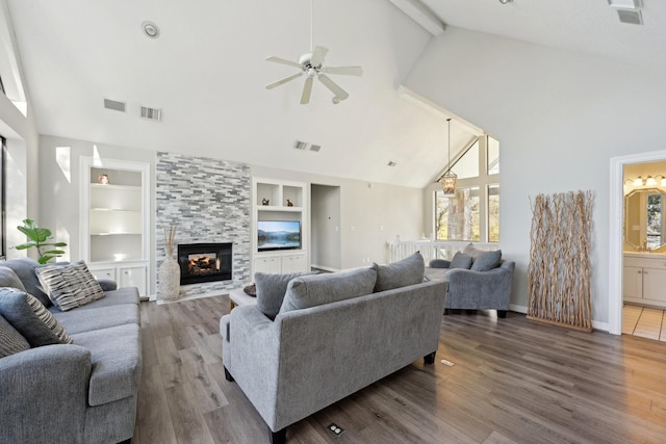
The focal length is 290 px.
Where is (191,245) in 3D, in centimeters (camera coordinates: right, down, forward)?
(-255, 43, 516)

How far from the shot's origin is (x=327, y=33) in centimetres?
411

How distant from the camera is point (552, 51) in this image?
11.5ft

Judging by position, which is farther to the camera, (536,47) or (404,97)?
(404,97)

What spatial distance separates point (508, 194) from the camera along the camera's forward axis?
4.27 meters

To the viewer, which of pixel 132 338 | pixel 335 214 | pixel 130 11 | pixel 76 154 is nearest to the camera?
pixel 132 338

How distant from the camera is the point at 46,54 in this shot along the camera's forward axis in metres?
3.37

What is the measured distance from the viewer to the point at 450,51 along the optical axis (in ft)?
14.3

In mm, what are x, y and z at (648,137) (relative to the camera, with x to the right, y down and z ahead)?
(3487, -931, 3148)

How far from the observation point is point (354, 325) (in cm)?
193

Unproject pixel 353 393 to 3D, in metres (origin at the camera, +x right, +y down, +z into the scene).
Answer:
(0.15, 1.28, 2.12)

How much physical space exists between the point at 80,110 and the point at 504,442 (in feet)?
19.1

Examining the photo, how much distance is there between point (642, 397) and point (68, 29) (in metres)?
6.43

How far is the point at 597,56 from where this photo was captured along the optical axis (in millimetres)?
3299

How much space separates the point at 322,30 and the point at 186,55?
187 cm

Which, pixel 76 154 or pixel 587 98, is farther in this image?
pixel 76 154

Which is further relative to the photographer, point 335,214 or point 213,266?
point 335,214

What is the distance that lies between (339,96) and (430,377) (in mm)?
3123

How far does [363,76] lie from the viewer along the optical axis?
4.91m

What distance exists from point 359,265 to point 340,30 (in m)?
5.33

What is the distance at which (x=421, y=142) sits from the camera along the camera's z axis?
7.29 metres

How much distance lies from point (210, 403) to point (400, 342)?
148cm

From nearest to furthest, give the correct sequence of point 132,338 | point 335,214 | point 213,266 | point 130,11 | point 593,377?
point 132,338 < point 593,377 < point 130,11 < point 213,266 < point 335,214
